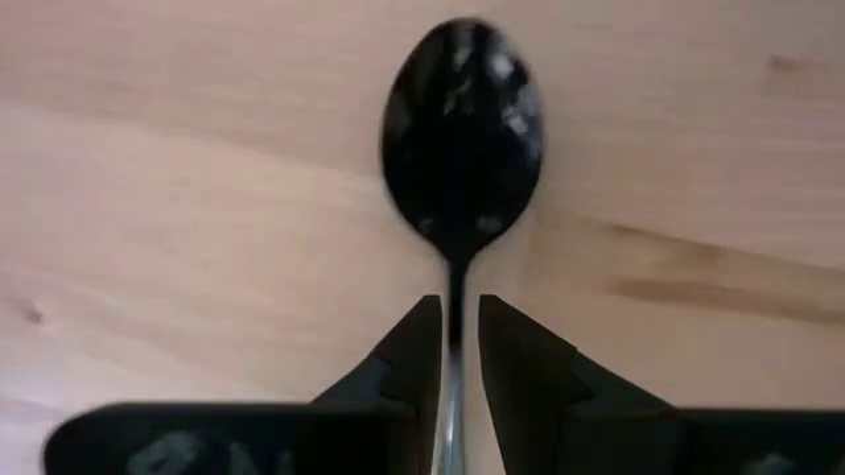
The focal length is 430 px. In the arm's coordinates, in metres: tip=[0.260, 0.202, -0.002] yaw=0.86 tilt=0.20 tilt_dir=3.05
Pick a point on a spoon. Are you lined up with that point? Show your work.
Spoon: at (461, 119)
Spot straight below the gripper: (463, 297)
Gap right in the picture ≈ -0.001 m
Gap up in the picture ≈ 0.048 m
Picture right, in the arm's axes = (cos(yaw), sin(yaw)) = (cos(0.86), sin(0.86)) = (0.652, 0.758)
Picture up, in the arm's axes = (-sin(yaw), cos(yaw)) = (-0.758, 0.652)
Move = gap right × picture right + gap up × picture up = -0.001 × (0.652, 0.758) + 0.048 × (-0.758, 0.652) = (-0.037, 0.031) m
New position = tip + move = (0.260, 0.202) + (-0.037, 0.031) = (0.223, 0.233) m
Length of the move = √((-0.037)² + 0.031²) = 0.048 m
Lined up (within 0.02 m)? 0.048 ≥ 0.02, so no
